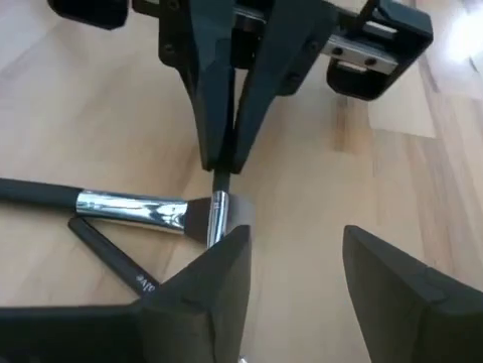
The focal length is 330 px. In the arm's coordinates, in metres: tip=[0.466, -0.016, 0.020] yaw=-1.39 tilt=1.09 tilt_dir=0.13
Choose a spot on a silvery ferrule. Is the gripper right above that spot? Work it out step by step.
Silvery ferrule: pixel (131, 210)
Going straight down, the gripper lands at: (288, 278)
Error right in the image: about -0.066 m
Error up in the image: about 0.023 m
Image right, in the arm's axes = (cos(yaw), sin(yaw)) = (cos(-1.39), sin(-1.39)) = (0.180, -0.984)
Image up, in the arm's axes = (-sin(yaw), cos(yaw)) = (0.984, 0.180)
Move = error right * image right + error up * image up = -0.066 * (0.180, -0.984) + 0.023 * (0.984, 0.180) = (0.011, 0.069) m
Target = tip + move = (0.466, -0.016) + (0.011, 0.069) = (0.477, 0.053) m
Distance to move = sqrt(0.011^2 + 0.069^2) = 0.070 m
Lined up (within 0.02 m)? 0.070 >= 0.02, so no
